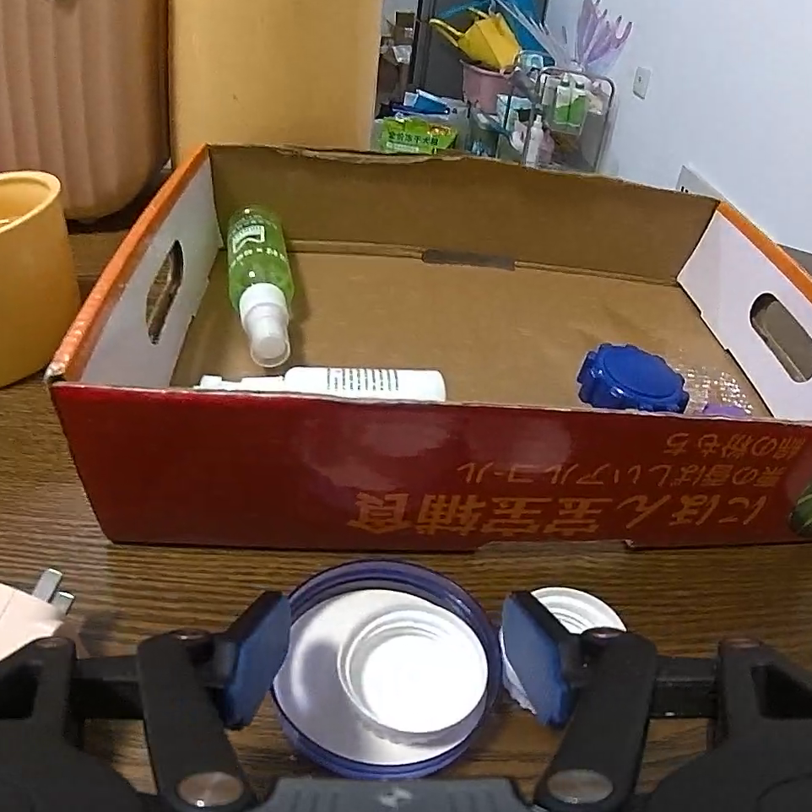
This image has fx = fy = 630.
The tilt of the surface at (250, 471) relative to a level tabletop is 87°.
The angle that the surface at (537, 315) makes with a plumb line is 88°.
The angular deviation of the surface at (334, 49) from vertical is 1°.
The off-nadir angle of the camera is 50°.
